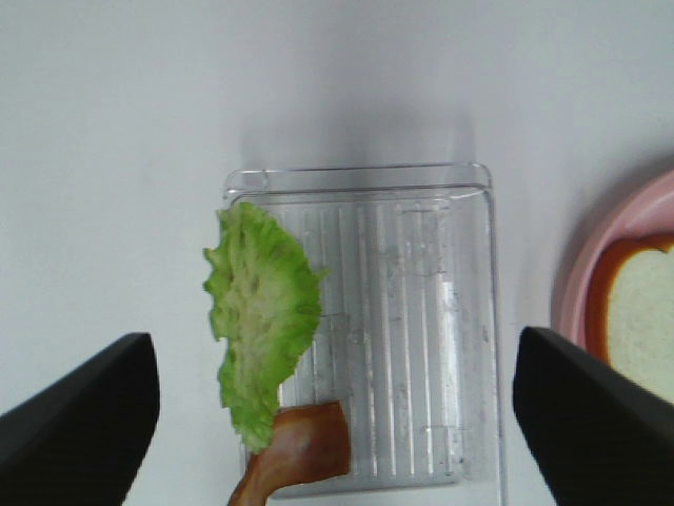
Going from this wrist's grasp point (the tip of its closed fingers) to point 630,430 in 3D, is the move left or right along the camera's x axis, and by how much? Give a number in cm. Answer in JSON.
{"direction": "right", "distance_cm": 4.5}

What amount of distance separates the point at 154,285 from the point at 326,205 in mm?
108

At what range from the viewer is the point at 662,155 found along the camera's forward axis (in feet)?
1.037

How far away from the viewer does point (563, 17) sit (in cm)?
30.8

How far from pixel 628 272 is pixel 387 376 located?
148 millimetres

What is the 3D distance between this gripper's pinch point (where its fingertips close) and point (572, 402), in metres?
0.050

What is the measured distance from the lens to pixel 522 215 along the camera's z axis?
31.1 centimetres

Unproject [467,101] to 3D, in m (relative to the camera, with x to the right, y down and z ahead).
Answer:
(0.077, -0.075, 0.306)

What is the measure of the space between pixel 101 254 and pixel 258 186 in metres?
0.095

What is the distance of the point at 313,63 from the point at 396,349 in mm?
173

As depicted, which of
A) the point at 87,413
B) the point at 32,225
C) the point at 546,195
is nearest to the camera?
the point at 87,413

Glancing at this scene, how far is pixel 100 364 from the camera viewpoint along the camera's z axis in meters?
0.099

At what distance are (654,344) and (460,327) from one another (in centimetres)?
10.6

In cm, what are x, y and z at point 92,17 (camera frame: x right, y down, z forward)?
(-13.3, -11.6, 28.6)

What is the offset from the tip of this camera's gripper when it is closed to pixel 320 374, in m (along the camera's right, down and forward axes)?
(-0.008, 0.053, 0.184)

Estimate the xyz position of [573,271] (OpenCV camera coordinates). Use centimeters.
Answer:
(13.6, 2.4, 29.8)

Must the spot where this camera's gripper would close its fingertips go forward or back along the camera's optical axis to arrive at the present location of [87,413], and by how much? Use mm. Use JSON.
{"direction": "back", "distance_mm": 32}

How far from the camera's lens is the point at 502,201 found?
31.0 centimetres

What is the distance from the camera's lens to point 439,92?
304 millimetres

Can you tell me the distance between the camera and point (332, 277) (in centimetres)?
30.4

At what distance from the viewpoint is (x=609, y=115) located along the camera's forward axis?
1.025ft

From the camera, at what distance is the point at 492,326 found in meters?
0.313

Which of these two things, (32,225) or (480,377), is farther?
(480,377)

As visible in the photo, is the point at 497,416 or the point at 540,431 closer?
the point at 540,431

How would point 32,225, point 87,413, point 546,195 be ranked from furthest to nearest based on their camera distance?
1. point 546,195
2. point 32,225
3. point 87,413

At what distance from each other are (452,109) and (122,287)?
0.705 feet

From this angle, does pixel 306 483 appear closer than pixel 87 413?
No
